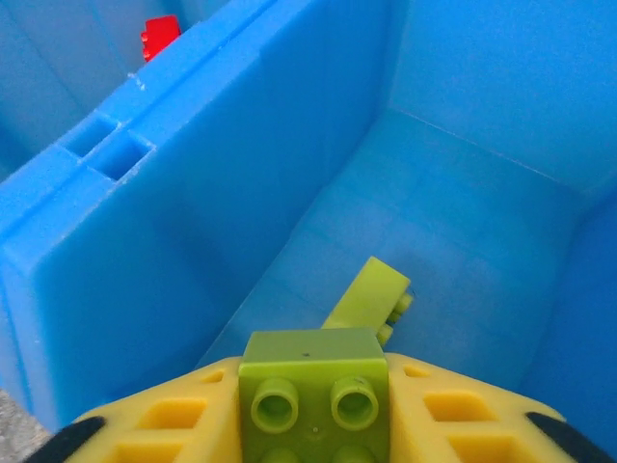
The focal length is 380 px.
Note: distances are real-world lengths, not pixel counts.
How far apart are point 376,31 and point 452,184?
9.3 cm

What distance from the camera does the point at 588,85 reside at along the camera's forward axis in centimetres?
16.5

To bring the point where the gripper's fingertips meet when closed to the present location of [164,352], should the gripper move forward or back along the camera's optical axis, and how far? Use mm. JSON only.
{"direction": "forward", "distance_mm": 43}

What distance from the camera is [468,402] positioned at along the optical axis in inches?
2.78

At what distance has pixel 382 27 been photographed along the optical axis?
168 millimetres

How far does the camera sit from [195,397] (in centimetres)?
7.0

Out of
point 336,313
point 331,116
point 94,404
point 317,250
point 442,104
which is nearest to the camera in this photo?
point 94,404

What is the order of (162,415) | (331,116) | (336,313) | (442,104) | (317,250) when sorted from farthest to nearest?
(442,104), (317,250), (331,116), (336,313), (162,415)

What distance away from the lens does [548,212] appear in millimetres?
203

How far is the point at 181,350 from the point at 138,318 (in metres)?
0.042

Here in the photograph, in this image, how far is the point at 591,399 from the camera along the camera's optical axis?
0.385 ft

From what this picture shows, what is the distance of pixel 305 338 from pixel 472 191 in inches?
6.24

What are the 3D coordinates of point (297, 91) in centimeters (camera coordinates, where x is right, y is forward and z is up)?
(-0.4, 12.9, 4.9)

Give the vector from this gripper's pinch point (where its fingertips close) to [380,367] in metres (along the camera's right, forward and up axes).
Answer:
(0.014, -0.015, 0.007)

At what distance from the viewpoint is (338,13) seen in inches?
5.11

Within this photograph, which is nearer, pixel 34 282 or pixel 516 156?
pixel 34 282

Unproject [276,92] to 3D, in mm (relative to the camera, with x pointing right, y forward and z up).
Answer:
(-11, 118, 44)

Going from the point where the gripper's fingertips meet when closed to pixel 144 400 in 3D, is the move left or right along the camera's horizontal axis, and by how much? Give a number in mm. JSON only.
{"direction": "left", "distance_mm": 32}

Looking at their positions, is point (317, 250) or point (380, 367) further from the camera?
point (317, 250)

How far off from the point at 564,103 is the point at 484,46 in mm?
47

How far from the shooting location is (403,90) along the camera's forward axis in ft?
0.726

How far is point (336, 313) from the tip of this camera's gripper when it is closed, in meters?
0.055

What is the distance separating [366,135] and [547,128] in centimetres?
9.4

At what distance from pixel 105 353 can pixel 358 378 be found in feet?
0.238

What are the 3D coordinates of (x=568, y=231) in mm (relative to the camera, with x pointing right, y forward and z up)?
(137, 197, 0)

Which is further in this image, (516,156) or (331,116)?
(516,156)

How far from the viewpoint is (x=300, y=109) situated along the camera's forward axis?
138 millimetres
